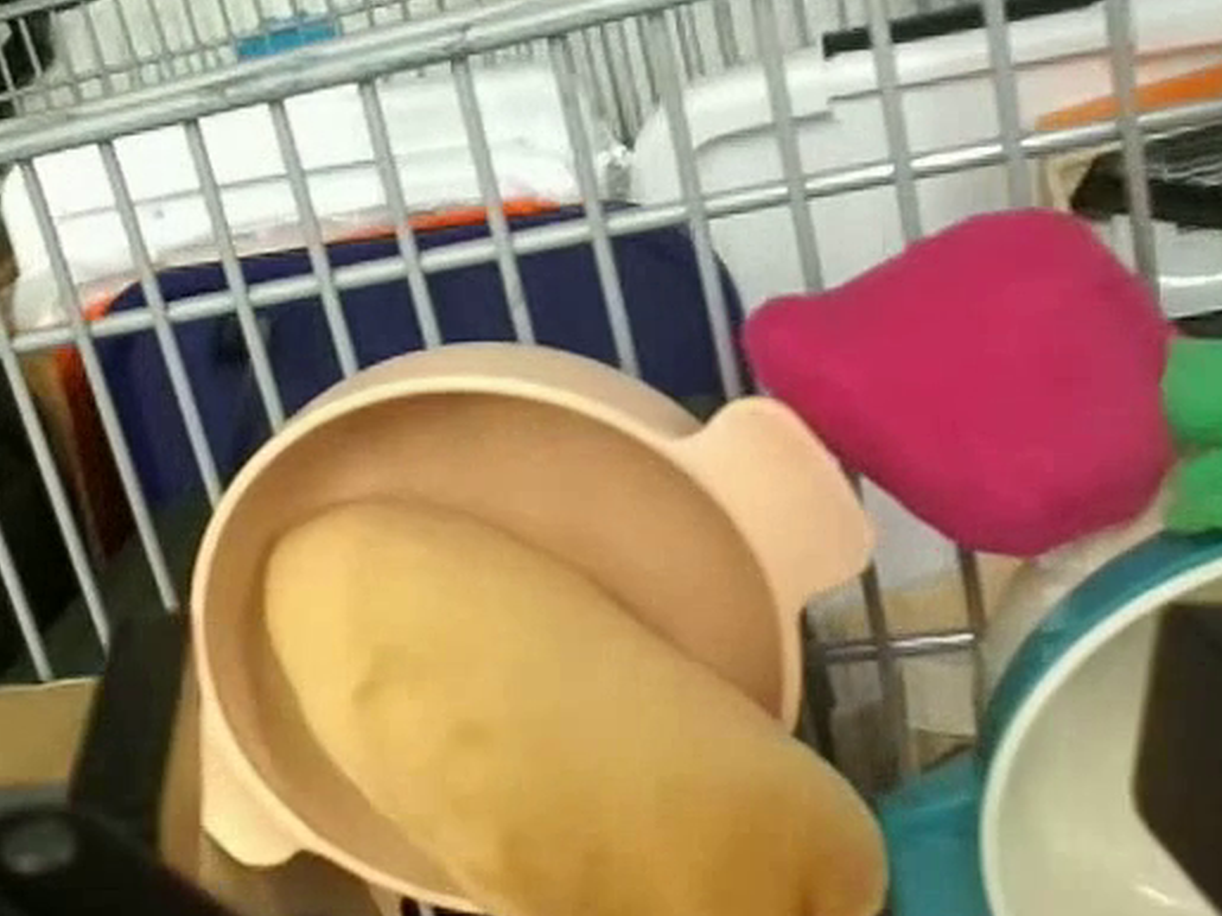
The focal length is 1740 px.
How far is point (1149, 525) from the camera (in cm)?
30.8
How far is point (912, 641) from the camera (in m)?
0.369
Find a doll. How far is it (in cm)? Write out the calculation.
Position in the image: (563, 743)
Edge pixels: (453, 903), (648, 629)
Size in pixels = sqrt((648 - 453)^2 + (903 - 629)^2) = 336 px
True size: about 6.2 cm
Depth = focal length * true size / size in pixels = 1740 * 6.2 / 336 = 32.1 cm
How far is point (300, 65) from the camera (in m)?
0.362
